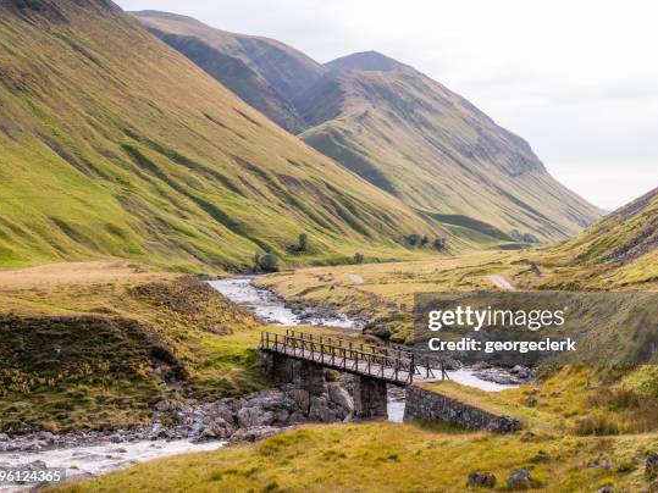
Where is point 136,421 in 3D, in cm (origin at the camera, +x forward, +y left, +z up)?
(5438, 1525, -1386)

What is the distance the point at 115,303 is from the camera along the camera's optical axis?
74.8 m

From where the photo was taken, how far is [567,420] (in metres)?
35.0

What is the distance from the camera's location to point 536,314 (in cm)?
7883

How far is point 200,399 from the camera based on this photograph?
59.5 m

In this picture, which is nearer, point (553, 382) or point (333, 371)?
point (553, 382)

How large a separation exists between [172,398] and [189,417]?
4.02 metres

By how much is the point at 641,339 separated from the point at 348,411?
2547 centimetres

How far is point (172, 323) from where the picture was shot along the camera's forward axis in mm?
73712

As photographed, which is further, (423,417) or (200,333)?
(200,333)

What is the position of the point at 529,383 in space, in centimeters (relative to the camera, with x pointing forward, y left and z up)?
(5782, -1710, -1173)

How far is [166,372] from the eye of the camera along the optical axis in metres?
62.7

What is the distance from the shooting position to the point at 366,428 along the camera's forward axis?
136 ft

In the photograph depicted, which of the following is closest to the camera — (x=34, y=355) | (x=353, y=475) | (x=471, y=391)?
(x=353, y=475)

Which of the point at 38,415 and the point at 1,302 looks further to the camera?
the point at 1,302

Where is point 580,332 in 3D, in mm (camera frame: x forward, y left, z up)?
(60806, -22631, -7747)

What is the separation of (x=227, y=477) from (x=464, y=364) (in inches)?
1815

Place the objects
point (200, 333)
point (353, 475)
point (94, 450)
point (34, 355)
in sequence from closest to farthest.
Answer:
1. point (353, 475)
2. point (94, 450)
3. point (34, 355)
4. point (200, 333)

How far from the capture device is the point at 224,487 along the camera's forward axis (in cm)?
3321

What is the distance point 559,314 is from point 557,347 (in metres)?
10.00

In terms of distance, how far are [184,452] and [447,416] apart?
18862 mm

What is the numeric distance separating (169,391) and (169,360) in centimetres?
475

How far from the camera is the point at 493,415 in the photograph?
114ft
